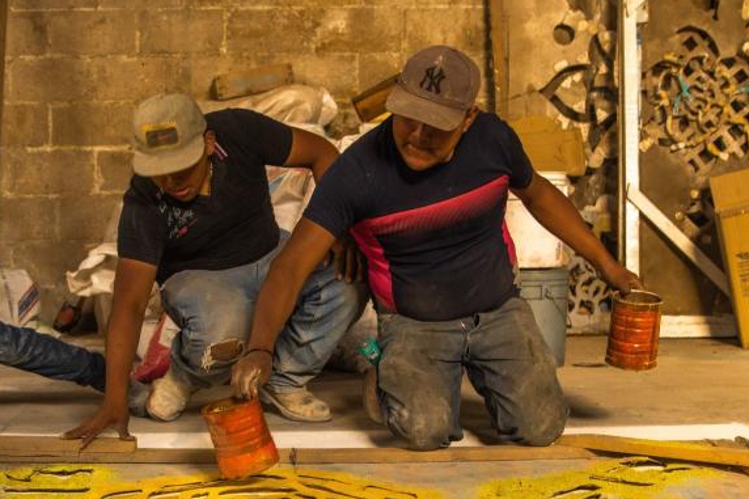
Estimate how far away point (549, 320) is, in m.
4.957
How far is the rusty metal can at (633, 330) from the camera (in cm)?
343.0
